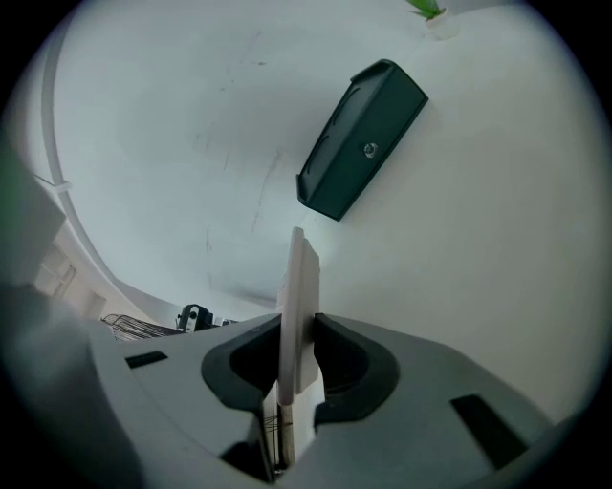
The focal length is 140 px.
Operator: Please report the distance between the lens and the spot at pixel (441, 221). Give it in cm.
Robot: roughly 12.0 centimetres
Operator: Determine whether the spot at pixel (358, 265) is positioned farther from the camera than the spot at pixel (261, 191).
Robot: no
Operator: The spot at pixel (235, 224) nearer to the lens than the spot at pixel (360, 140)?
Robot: no
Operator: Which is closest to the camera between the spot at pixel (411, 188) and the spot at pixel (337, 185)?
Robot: the spot at pixel (411, 188)
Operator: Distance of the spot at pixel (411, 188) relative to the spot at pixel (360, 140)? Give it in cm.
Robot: roughly 9.9 centimetres
